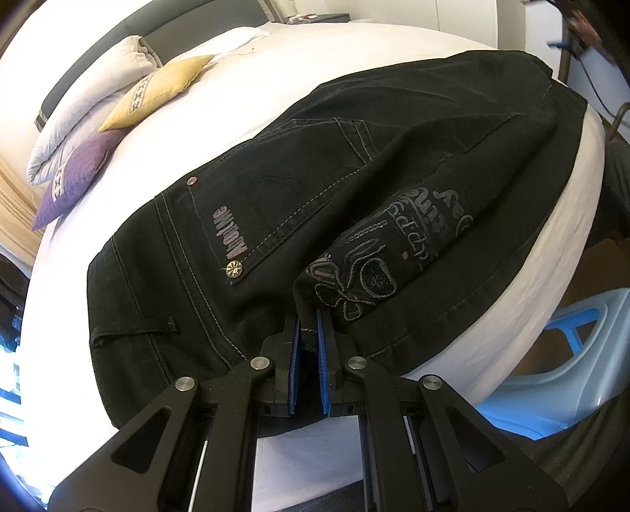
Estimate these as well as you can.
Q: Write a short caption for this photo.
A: A two-fingered gripper reaches toward dark denim clothing laid out on a white bed.
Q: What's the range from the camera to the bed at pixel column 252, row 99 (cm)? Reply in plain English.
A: I'd say 36.3cm.
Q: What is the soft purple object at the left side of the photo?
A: A pillow or cushion
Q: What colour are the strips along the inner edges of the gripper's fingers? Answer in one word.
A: Blue
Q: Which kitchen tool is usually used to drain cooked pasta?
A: A colander
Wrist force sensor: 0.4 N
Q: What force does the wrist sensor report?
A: 0.4 N
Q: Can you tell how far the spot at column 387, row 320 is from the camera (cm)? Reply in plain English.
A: Around 12.2cm.
